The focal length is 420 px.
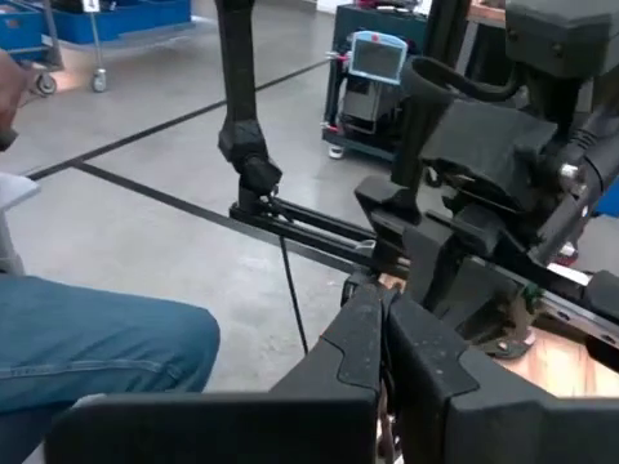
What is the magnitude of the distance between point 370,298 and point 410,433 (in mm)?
30

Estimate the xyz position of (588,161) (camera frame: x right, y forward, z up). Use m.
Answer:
(0.143, 0.201, 0.036)

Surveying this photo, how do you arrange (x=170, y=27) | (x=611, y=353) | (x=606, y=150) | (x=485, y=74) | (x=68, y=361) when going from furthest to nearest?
(x=170, y=27) > (x=485, y=74) > (x=68, y=361) > (x=606, y=150) > (x=611, y=353)

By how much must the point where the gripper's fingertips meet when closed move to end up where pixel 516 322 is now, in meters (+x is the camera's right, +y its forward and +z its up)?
(0.084, 0.092, -0.026)

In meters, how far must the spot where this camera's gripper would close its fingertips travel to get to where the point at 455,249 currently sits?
0.126

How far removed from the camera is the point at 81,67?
128.48 inches

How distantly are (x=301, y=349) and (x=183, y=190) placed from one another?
115.5 cm

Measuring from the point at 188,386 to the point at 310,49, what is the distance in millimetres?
4572

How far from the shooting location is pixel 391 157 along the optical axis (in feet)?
8.160

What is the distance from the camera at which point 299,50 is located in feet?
14.951

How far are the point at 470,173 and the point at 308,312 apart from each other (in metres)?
1.444

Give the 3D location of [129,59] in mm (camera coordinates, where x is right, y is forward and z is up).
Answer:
(-1599, 3860, 1540)

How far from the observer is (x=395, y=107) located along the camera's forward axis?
261.6 cm

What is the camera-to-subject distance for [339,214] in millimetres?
2138

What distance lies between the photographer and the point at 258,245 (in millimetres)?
1885

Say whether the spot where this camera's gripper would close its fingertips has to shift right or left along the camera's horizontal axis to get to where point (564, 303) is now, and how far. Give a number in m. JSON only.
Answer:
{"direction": "right", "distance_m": 0.099}

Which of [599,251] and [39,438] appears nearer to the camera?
[39,438]

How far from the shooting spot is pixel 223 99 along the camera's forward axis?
327.6 cm

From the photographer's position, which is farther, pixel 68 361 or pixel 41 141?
pixel 41 141

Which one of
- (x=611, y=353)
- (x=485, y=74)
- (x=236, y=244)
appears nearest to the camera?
(x=611, y=353)

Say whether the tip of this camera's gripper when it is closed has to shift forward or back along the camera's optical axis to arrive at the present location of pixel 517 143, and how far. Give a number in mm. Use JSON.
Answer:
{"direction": "forward", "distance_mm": 58}

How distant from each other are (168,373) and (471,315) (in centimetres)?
59.0

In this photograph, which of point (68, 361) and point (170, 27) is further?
point (170, 27)

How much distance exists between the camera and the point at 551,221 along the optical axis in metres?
0.194

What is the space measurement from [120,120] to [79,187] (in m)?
0.837

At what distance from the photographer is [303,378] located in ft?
0.202

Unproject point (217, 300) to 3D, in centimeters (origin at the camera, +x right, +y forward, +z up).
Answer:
(-34.1, 159.4, -25.9)
